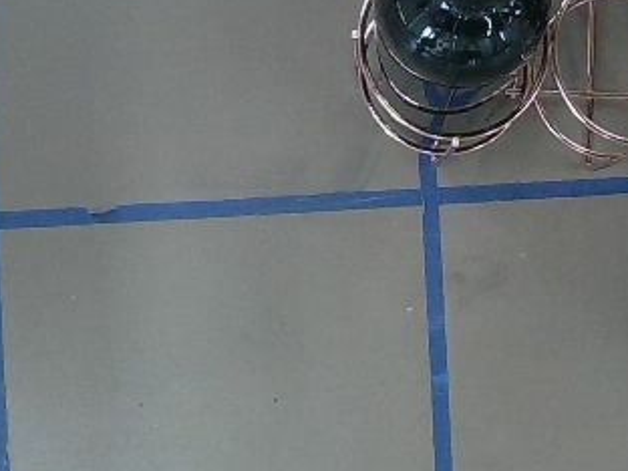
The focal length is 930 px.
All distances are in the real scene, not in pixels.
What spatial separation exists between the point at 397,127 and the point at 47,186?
0.196 metres

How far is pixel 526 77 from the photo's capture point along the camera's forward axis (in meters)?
0.454

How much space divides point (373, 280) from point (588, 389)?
0.138 metres

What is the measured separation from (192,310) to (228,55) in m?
0.145

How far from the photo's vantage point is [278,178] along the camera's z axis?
1.744ft

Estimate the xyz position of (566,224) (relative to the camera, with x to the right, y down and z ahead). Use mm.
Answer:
(144, -7, 518)

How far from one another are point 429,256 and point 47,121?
8.84 inches

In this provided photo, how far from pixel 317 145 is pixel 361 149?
0.98 inches

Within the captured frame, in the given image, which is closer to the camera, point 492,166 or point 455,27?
point 455,27

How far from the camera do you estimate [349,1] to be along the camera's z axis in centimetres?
53.1

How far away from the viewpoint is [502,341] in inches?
20.45

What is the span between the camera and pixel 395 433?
523 mm

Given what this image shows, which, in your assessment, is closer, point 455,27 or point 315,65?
point 455,27

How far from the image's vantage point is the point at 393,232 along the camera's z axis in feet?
1.725

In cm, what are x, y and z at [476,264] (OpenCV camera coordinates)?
(9.2, 1.7, 52.2)

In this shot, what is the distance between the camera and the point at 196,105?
536mm

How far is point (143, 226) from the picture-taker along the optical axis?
537 mm

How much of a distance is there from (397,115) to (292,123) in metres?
0.089

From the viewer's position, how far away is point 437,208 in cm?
52.4

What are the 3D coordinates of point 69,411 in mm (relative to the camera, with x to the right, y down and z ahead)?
(-134, 98, 537)

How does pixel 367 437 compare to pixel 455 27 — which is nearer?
pixel 455 27
